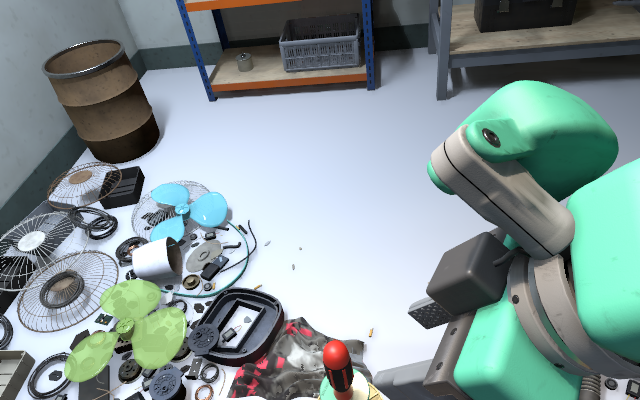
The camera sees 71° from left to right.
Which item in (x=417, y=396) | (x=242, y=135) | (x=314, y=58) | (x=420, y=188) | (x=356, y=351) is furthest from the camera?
(x=314, y=58)

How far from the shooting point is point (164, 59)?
282.4 centimetres

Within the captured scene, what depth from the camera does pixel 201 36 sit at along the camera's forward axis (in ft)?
8.884

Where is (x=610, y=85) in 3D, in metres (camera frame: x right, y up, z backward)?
(1.344, 0.530, -2.096)

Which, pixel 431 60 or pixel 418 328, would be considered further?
pixel 431 60

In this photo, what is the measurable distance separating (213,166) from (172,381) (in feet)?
3.410

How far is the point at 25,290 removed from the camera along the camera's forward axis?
63.55 inches

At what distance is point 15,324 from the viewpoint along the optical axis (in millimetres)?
1514

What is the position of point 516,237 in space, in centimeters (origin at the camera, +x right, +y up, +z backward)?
(8.1, -1.6, -18.8)

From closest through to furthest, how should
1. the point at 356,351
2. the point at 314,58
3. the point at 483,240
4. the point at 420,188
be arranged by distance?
the point at 483,240 < the point at 356,351 < the point at 420,188 < the point at 314,58

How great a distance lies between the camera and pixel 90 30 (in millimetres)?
2354

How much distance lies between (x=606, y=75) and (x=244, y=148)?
1755mm

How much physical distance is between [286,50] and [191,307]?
1.410 metres

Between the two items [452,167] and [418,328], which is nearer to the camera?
[452,167]

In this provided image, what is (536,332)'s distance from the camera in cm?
19.2

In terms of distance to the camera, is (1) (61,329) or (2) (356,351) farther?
(1) (61,329)

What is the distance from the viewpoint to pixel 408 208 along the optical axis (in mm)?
1677

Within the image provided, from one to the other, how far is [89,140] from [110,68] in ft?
1.180

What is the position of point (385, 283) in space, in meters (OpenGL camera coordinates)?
(0.209, -0.266, -1.443)

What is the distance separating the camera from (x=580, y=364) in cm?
18.8

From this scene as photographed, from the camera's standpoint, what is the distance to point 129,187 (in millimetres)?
1990

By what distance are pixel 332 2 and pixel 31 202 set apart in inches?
70.71

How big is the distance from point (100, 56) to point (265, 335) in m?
1.586
